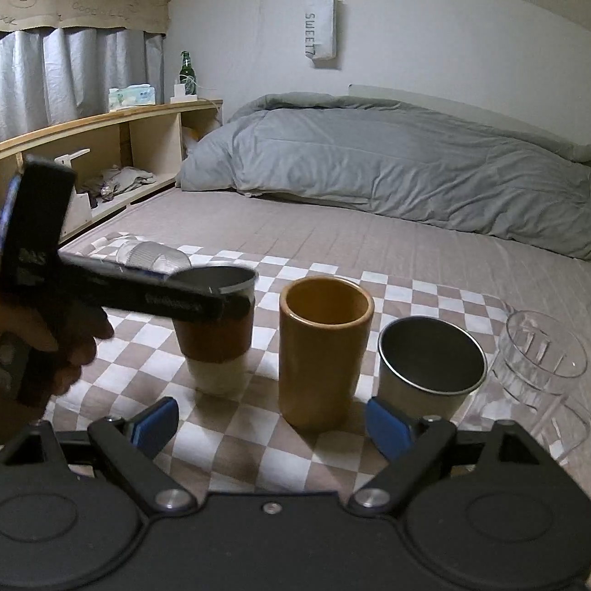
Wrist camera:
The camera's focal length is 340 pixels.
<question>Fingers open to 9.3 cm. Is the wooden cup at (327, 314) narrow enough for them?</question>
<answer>yes</answer>
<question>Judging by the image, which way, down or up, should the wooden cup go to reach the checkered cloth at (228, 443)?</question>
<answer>down</answer>
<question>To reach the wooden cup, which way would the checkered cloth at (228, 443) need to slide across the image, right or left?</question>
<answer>right</answer>
